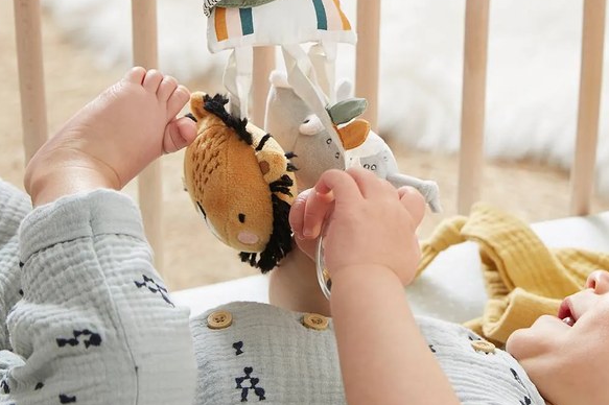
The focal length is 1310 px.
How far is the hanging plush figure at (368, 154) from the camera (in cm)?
83.1
